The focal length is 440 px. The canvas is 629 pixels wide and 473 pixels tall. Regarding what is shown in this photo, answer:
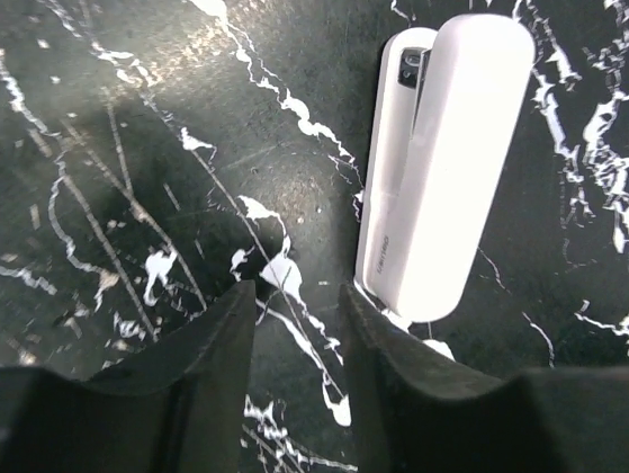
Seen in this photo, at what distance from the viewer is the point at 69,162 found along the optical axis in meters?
0.14

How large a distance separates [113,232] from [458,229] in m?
0.12

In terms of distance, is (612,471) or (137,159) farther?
(137,159)

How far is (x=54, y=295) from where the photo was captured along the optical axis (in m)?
0.15

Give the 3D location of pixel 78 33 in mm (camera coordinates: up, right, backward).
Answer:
(64, -74, -136)

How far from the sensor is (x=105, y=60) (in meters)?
0.14

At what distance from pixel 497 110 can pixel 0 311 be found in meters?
0.18

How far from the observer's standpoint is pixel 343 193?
0.18m

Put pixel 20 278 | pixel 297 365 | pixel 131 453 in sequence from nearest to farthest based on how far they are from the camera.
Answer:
pixel 131 453 < pixel 20 278 < pixel 297 365

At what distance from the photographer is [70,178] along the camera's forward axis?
0.14 m

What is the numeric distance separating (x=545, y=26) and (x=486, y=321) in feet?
0.46

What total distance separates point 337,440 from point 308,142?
140 mm

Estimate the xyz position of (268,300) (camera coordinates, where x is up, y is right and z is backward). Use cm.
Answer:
(-2.6, -1.9, -18.0)

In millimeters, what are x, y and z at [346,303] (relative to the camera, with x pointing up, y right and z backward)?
(-21, 10, -138)

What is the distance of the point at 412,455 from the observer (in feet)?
0.20

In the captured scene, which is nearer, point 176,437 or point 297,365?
point 176,437

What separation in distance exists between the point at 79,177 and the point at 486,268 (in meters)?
0.18

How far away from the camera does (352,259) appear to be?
7.45 inches

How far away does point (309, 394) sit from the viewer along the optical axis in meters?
0.20

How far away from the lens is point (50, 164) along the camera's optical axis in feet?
0.46

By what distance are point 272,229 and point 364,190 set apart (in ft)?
0.14

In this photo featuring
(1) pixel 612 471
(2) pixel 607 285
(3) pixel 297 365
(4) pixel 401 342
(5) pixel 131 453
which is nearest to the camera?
(1) pixel 612 471
